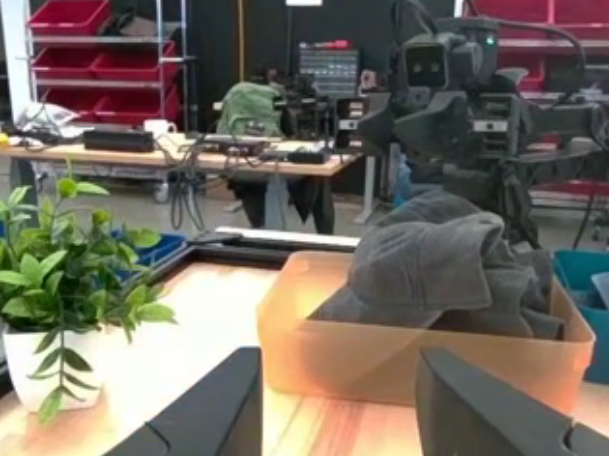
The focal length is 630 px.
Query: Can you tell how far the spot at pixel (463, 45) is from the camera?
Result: 2.0 ft
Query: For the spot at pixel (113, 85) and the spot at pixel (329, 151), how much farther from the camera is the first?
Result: 8.2 ft
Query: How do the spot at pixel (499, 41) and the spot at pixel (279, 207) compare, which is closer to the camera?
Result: the spot at pixel (499, 41)
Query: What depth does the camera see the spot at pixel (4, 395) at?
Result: 1.6 ft
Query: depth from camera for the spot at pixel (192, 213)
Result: 10.3 ft
